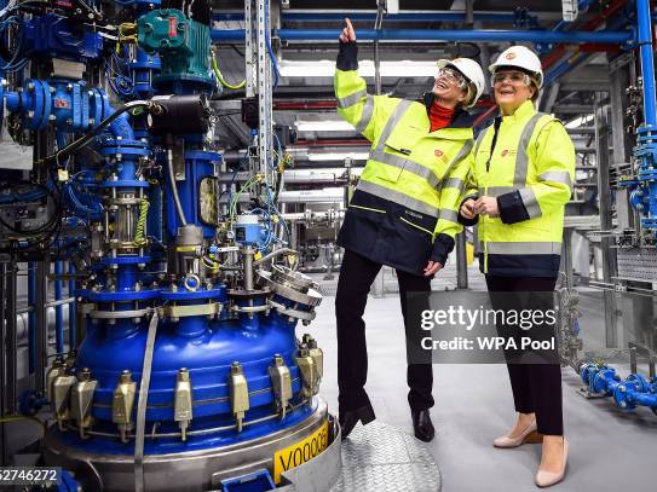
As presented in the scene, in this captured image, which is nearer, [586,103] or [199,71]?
[199,71]

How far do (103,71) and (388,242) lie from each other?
139 cm

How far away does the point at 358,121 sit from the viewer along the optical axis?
2023 millimetres

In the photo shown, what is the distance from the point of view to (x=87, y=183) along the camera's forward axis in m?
1.95

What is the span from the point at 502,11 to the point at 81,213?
367cm

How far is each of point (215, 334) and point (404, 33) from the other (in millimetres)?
2996

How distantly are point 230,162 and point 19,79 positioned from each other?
18.0 ft

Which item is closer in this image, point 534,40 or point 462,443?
point 462,443

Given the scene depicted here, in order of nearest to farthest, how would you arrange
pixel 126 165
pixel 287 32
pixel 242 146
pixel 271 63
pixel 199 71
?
1. pixel 126 165
2. pixel 199 71
3. pixel 271 63
4. pixel 287 32
5. pixel 242 146

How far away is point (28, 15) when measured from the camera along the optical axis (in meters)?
2.06

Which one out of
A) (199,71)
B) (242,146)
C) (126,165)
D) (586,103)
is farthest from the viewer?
(242,146)

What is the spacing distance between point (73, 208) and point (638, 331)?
11.6 feet

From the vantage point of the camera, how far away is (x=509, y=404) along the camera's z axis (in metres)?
2.50

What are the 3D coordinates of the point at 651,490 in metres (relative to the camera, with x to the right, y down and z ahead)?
(1.05, 0.79, 1.59)

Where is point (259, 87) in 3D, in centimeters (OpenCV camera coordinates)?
(-29, -67, 211)

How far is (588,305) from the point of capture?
5.82 meters

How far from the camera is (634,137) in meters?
3.60

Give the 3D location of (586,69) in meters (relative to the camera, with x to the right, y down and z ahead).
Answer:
(2.56, -1.75, 4.86)

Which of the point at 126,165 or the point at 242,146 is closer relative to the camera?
the point at 126,165

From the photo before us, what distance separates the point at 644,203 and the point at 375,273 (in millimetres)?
1719

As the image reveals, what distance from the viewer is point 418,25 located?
446 centimetres

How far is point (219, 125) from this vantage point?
657 cm

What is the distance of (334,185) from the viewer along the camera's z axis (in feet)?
33.1
